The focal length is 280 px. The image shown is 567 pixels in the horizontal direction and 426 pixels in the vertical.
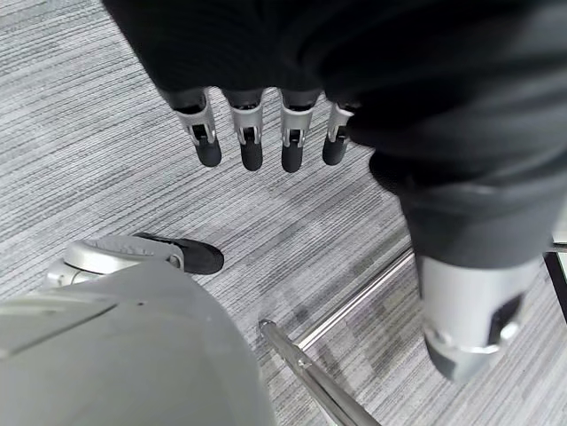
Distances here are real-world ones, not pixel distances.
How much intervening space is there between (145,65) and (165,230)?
0.529 meters

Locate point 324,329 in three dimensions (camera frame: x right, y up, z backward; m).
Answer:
(0.062, -0.179, -0.489)

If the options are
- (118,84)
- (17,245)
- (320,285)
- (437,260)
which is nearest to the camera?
(437,260)

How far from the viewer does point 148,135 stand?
551mm

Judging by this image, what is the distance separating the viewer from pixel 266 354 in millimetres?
627

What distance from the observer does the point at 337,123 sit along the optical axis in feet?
0.504

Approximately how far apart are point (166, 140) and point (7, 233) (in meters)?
0.314

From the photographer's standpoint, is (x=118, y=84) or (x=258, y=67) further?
(x=118, y=84)

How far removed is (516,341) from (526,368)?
12.1cm

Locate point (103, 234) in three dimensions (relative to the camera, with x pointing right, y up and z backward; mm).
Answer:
(-351, -12, -524)

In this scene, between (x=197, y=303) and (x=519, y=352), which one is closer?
(x=197, y=303)

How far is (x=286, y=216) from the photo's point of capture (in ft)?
2.127

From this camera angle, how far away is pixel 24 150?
0.484 meters

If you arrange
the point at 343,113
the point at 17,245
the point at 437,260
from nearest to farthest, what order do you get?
the point at 437,260 → the point at 343,113 → the point at 17,245

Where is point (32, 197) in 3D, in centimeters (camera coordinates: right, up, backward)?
(-45.3, 5.5, -48.8)

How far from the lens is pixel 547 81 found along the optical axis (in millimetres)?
41

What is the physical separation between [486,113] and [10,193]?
674 mm

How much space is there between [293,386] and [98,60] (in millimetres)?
788

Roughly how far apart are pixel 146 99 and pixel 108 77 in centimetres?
7.3

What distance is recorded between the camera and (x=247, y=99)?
11.4 centimetres

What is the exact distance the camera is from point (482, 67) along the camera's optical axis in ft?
0.129

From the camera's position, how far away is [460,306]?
0.062 meters
